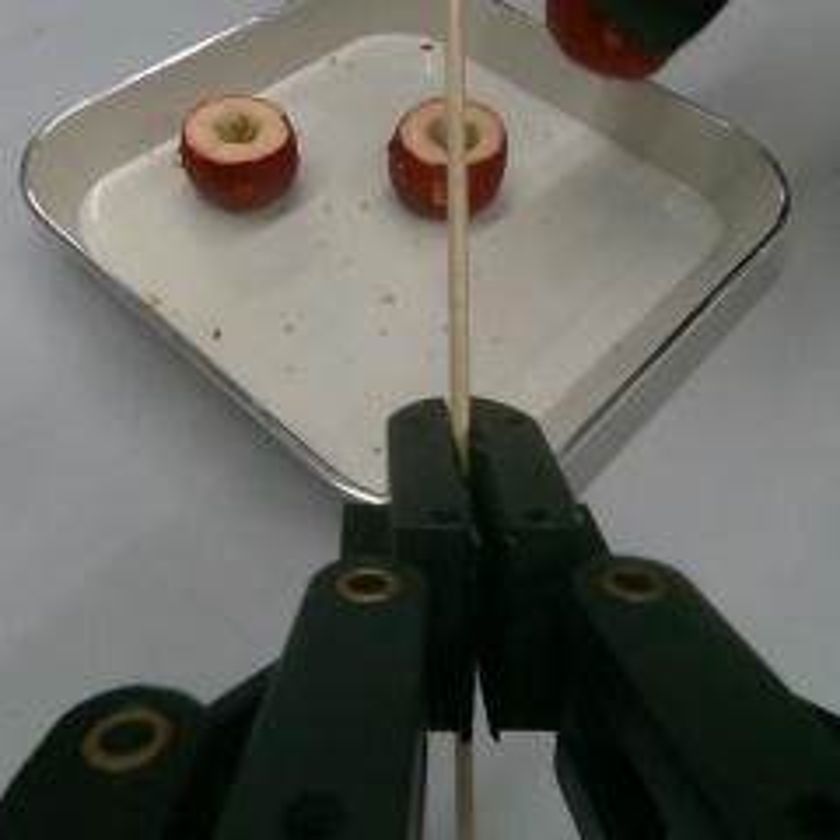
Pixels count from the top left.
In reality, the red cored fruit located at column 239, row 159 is 3cm wide.
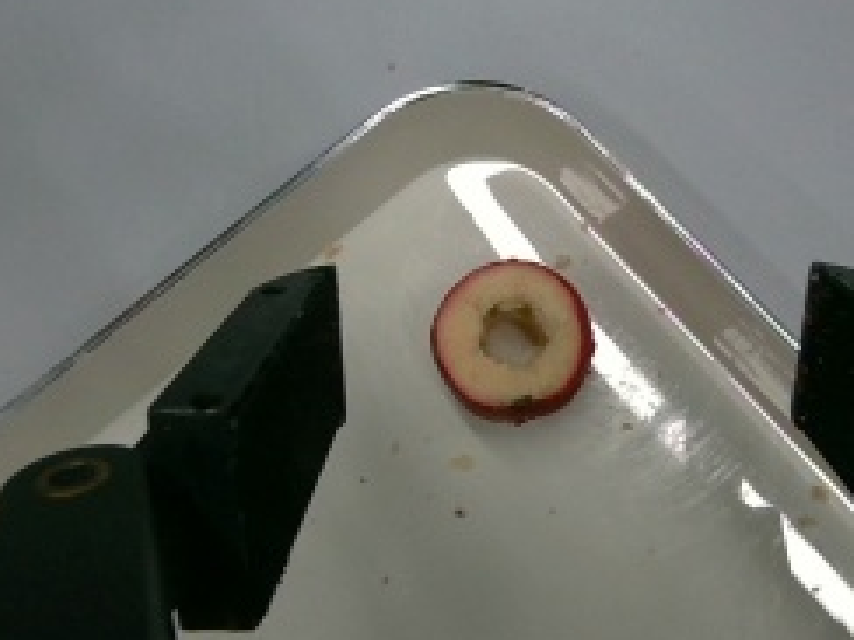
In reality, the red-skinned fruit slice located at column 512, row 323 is 3cm wide.
